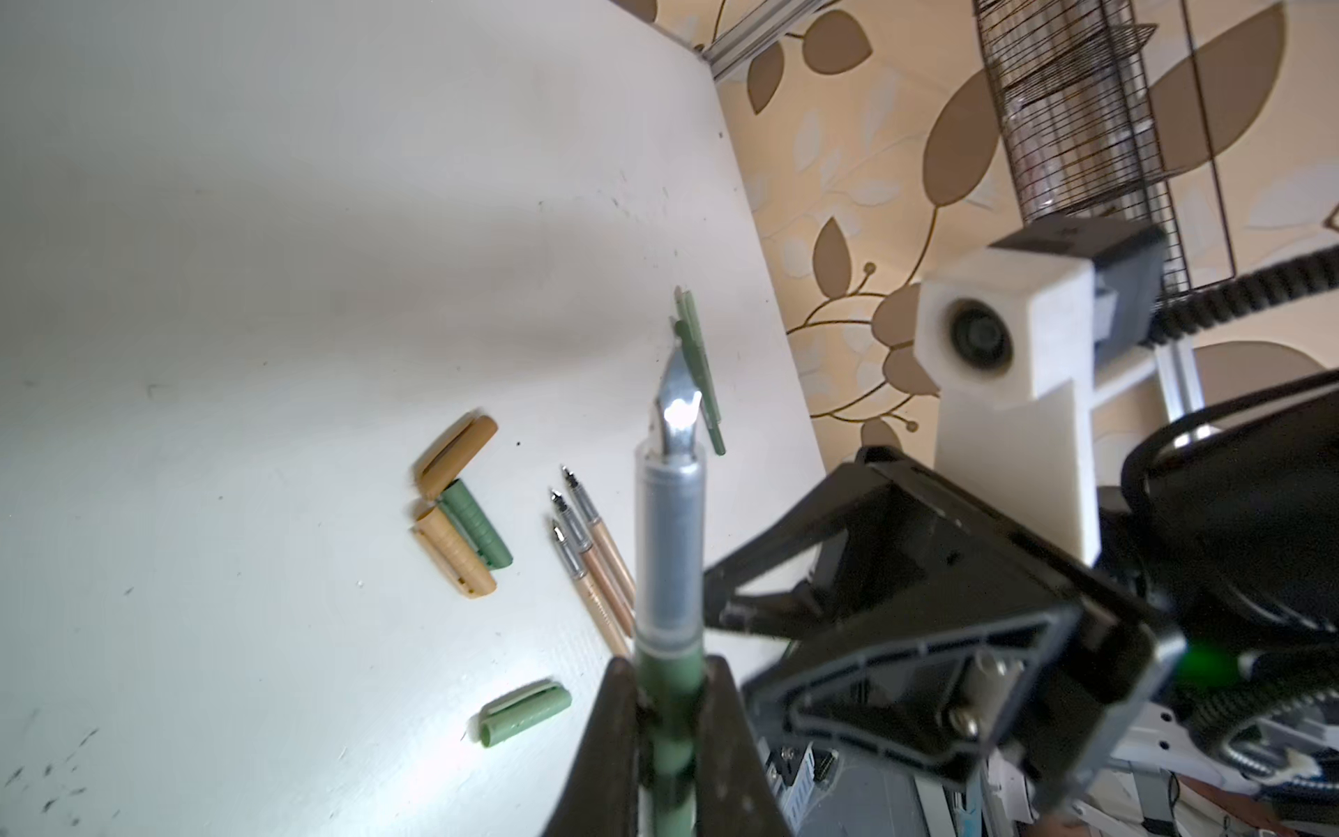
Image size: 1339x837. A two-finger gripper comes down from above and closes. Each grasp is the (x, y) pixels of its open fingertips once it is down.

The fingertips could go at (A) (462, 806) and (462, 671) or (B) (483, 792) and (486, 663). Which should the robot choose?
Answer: B

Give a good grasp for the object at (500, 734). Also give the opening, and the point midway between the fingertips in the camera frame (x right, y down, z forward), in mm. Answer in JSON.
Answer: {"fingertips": [[453, 746], [580, 677]], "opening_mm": 87, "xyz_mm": [-86, 163, 280]}

